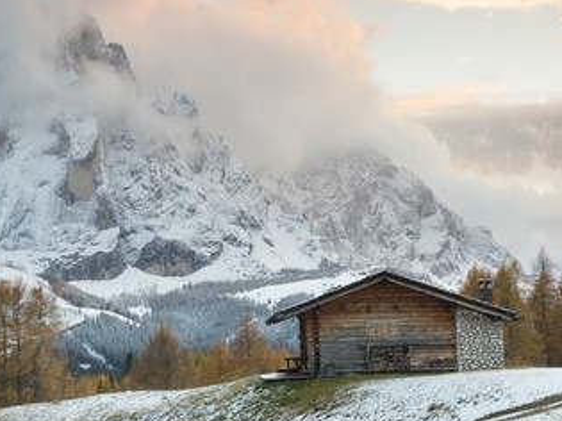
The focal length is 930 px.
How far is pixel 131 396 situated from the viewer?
162 ft

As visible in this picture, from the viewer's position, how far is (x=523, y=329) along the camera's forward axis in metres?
82.7

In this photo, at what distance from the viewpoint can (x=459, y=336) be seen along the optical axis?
1948 inches

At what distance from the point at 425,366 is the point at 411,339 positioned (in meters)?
1.49

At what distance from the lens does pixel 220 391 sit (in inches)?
1808

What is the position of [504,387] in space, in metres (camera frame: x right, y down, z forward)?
(8.09, 6.53, 35.87)

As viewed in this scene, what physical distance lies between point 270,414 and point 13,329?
36199 mm

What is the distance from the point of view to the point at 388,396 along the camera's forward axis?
38.4 metres

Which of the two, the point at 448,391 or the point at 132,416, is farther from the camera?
the point at 132,416

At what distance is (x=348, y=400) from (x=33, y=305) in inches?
1496

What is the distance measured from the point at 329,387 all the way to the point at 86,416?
12066mm

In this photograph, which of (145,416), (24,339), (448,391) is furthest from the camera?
(24,339)

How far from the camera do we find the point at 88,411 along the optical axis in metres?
46.0

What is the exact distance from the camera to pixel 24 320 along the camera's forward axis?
70.2m

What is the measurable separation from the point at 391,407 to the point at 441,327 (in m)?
13.1

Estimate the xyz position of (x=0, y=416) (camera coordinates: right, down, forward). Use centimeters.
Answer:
(-1483, 1099, 4805)

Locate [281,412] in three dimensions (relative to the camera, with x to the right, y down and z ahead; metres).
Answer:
(-0.05, 8.63, 40.14)

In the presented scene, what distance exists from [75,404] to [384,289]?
1731cm

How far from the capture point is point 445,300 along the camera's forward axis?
163 feet

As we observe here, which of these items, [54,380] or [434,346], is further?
[54,380]

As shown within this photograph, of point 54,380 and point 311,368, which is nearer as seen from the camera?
point 311,368

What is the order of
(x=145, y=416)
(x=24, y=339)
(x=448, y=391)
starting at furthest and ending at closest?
(x=24, y=339), (x=145, y=416), (x=448, y=391)

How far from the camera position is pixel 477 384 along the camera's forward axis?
121 ft
